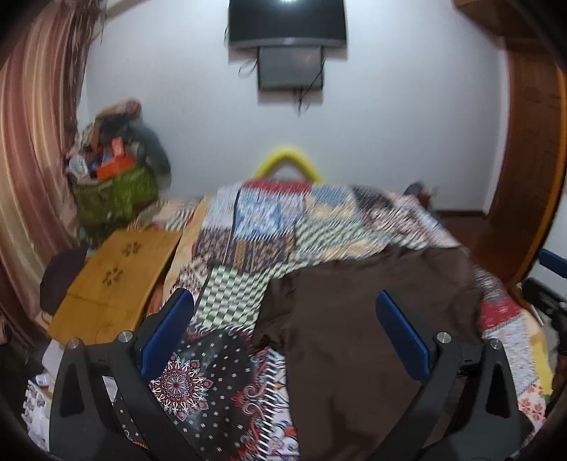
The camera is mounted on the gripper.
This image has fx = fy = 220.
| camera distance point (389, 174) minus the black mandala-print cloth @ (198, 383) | 126.0 cm |
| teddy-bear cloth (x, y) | not in view |
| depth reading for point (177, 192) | 153.9 cm |
